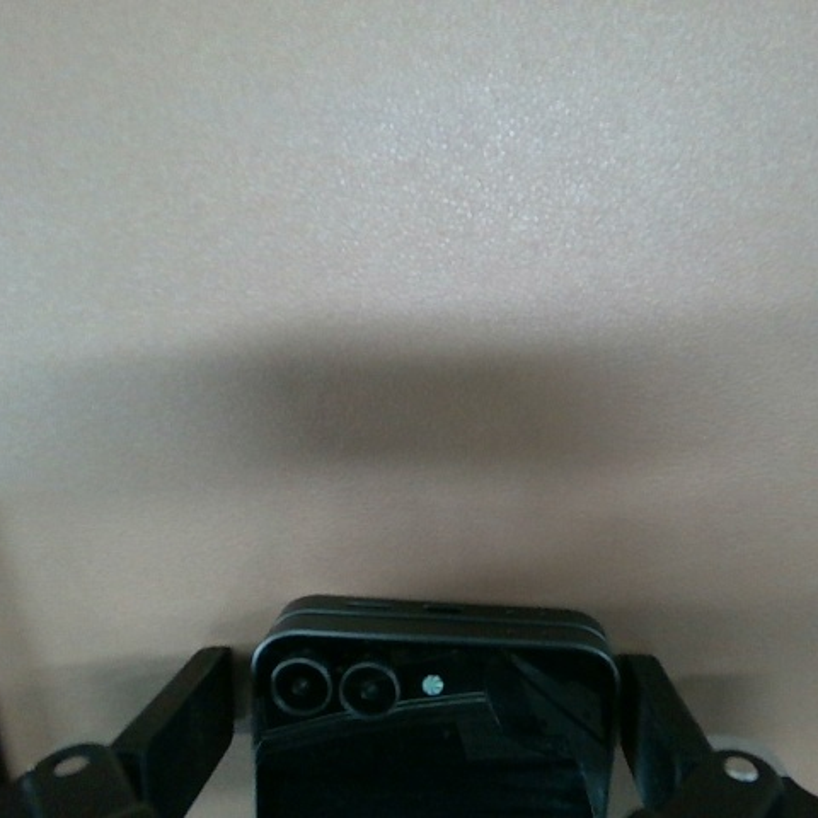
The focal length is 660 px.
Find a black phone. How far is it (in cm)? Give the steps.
Location: (397, 708)
Edges: (253, 707), (614, 707)
Size in pixels = 614 - 253 = 361 px
Physical size ≈ 6.9 cm
Depth = focal length · physical size / size in pixels = 660 · 6.9 / 361 = 12.6 cm
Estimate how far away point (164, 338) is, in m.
0.129
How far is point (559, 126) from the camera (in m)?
0.120
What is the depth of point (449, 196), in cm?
12.3
